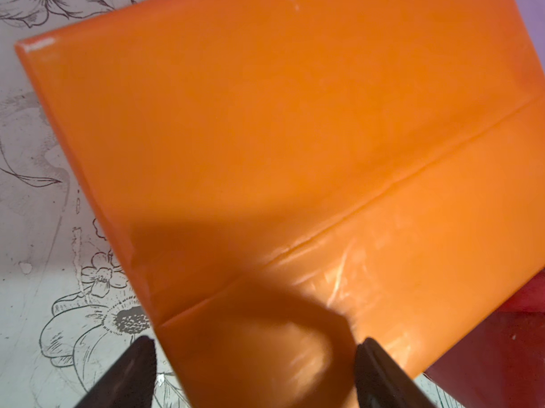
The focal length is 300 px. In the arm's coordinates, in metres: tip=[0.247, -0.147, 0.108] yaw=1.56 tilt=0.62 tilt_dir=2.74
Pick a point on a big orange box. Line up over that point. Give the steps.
Big orange box: pixel (307, 130)
Where the gripper would land: (256, 355)
Offset right in the image: about 0.013 m
Offset up in the image: about 0.066 m
Image right, in the arm's axes = (cos(yaw), sin(yaw)) = (cos(1.56), sin(1.56)) = (0.011, 1.000)
Image up, in the arm's axes = (-sin(yaw), cos(yaw)) = (-1.000, 0.011)
Move = offset right * image right + offset up * image up = 0.013 * (0.011, 1.000) + 0.066 * (-1.000, 0.011) = (-0.066, 0.014) m
New position = tip + move = (0.247, -0.147) + (-0.066, 0.014) = (0.181, -0.133) m
Distance to move = sqrt((-0.066)^2 + 0.014^2) = 0.067 m
Lined up to begin with (within 0.02 m)? 0.067 >= 0.02, so no
